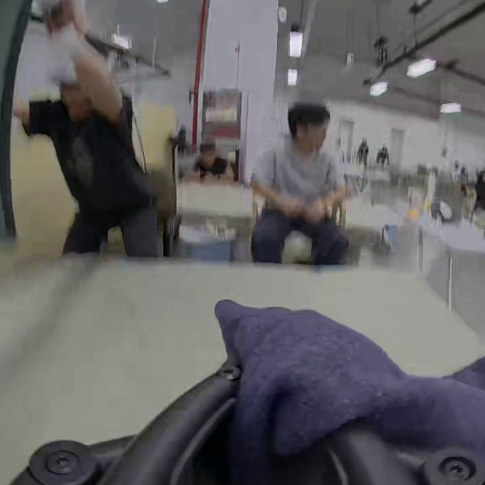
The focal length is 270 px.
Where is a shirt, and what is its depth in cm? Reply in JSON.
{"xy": [303, 177], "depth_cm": 158.9}
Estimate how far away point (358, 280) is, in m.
1.098
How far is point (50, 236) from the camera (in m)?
1.507
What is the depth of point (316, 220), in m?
1.526
